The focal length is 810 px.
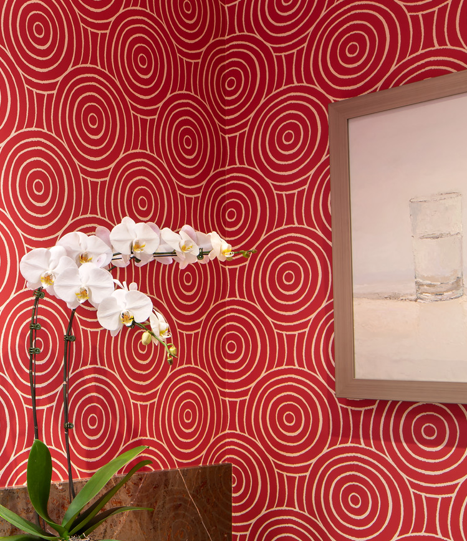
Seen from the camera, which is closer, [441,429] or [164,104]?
[441,429]

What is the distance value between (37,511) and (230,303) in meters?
0.82

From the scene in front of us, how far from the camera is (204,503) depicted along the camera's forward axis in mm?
2021

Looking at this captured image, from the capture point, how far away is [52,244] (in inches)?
71.2

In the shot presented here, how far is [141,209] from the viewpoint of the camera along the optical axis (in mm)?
2012

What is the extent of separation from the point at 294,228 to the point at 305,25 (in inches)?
19.5

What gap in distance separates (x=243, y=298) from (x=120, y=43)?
0.69m

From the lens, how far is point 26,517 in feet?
5.49

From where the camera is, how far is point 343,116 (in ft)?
6.26

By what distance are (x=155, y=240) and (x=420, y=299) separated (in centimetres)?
57

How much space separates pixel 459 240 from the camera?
1656 mm

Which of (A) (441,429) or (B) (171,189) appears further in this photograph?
(B) (171,189)

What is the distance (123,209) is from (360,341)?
648mm

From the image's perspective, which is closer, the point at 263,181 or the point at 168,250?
the point at 168,250

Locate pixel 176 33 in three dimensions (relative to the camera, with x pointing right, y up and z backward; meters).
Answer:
(-0.14, 0.59, -2.14)

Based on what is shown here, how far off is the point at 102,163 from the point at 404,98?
2.30ft

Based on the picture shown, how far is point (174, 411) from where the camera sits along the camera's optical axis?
2018 mm

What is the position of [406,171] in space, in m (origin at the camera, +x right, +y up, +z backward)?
(0.37, 0.21, -1.77)

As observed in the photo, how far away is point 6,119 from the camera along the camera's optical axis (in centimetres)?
177

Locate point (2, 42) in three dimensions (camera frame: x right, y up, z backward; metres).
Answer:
(-0.48, 0.47, -1.79)

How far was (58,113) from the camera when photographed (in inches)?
73.4
